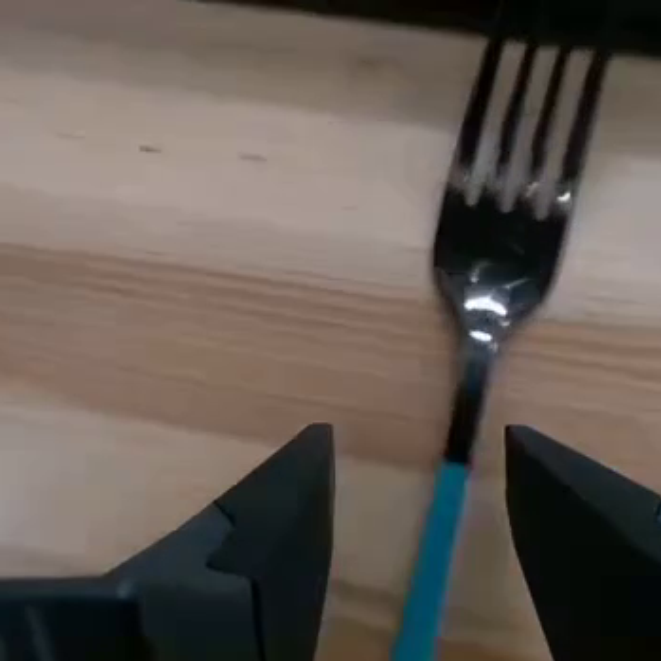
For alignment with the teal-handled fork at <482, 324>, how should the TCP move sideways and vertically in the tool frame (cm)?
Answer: right: 1.2 cm, then up: 1.6 cm
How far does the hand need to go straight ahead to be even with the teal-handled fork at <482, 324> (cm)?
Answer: roughly 1.9 cm
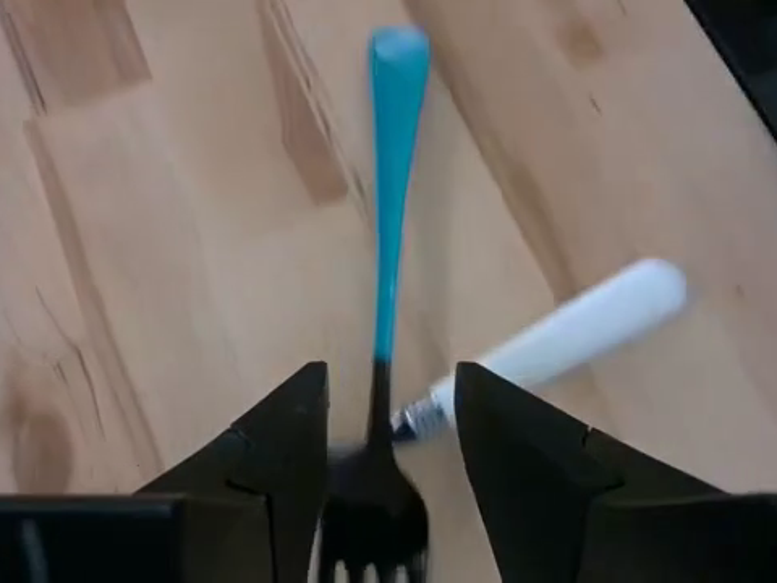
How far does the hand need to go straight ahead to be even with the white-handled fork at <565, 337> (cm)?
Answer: roughly 3.6 cm
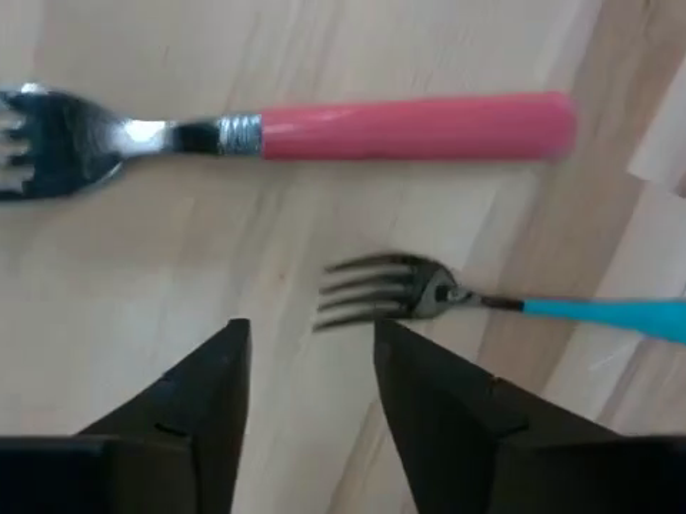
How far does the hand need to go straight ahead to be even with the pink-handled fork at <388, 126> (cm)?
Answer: roughly 3.1 cm
